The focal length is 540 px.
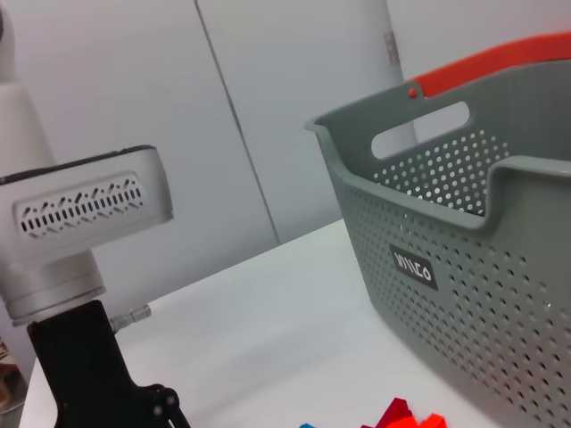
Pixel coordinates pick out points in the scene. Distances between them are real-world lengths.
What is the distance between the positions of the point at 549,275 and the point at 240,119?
567 mm

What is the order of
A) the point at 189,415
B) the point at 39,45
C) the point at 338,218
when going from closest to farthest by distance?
the point at 189,415, the point at 39,45, the point at 338,218

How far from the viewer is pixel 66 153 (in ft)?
2.302

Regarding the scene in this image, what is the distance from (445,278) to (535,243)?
0.094 m

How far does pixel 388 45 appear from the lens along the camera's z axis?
76.7cm

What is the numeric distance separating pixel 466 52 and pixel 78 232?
0.505 metres

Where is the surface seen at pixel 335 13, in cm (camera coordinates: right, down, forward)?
(6.2, -27.9, 74.6)

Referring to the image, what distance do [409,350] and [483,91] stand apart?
0.876 feet

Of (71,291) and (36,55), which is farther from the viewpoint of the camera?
(36,55)

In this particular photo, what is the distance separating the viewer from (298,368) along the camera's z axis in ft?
1.579

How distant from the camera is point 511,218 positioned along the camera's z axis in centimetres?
24.3

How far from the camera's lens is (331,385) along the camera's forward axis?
0.444 metres

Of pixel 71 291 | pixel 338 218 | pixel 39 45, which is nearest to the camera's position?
pixel 71 291

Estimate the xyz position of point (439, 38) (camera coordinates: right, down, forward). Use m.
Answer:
(0.183, -0.220, 0.671)

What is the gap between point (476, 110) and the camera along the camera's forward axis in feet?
1.786

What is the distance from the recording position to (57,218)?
305 mm

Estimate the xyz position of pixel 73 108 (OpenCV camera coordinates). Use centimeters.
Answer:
(-27.4, -13.8, 68.9)

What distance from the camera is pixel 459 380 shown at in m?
0.372

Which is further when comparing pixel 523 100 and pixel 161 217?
pixel 523 100

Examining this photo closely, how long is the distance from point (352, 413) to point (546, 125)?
33.6cm

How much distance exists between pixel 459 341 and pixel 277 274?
360mm

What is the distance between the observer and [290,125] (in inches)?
30.48

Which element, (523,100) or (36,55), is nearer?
(523,100)
